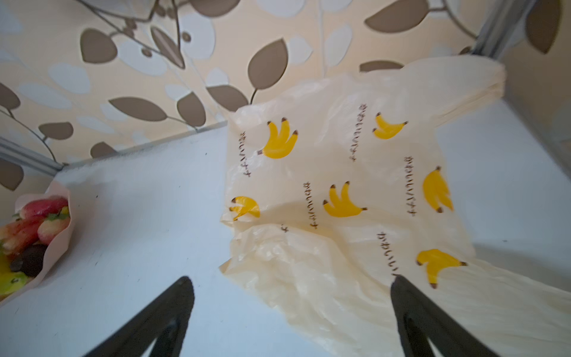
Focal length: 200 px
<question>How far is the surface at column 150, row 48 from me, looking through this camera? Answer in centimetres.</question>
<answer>about 36.4cm</answer>
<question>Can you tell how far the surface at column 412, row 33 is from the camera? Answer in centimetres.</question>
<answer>about 41.4cm</answer>
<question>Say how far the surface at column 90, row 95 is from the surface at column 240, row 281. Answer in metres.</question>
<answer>about 0.467m</answer>
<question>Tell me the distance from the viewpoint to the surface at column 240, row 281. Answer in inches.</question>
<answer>about 11.4in</answer>
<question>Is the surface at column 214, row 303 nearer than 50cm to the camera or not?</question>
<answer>yes</answer>
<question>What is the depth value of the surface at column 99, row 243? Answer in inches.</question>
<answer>about 16.9in</answer>
